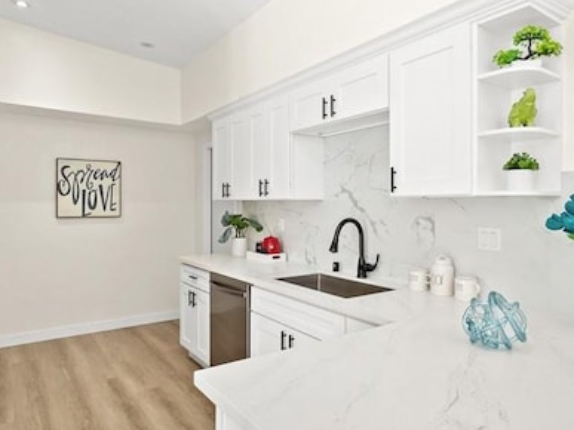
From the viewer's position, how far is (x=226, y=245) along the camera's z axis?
483 centimetres

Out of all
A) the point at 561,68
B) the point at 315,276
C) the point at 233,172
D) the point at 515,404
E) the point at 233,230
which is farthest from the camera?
the point at 233,230

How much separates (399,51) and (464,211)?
0.89 m

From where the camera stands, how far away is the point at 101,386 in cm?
334

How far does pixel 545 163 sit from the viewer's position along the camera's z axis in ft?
6.14

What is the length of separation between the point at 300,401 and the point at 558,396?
62 centimetres

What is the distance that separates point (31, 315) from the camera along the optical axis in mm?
4502

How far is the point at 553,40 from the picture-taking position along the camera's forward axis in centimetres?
176

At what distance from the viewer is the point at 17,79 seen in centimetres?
397

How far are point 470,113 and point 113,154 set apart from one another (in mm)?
4094

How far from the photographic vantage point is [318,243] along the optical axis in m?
3.30

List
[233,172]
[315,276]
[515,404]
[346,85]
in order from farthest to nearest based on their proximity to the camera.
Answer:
[233,172]
[315,276]
[346,85]
[515,404]

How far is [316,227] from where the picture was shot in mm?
3321

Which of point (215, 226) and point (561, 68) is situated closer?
point (561, 68)

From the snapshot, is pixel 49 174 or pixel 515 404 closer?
pixel 515 404

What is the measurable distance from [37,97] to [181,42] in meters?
1.40

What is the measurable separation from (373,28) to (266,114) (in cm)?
128

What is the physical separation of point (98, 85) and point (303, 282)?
2974 mm

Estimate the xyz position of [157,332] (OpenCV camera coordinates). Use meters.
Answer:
(-1.39, 1.28, 4.74)

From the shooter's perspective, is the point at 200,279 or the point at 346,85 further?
the point at 200,279

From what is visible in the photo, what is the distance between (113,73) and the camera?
14.7ft

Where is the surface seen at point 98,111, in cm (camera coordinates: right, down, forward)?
(-185, -102, 439)

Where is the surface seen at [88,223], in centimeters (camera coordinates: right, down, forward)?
(-214, 9, 478)
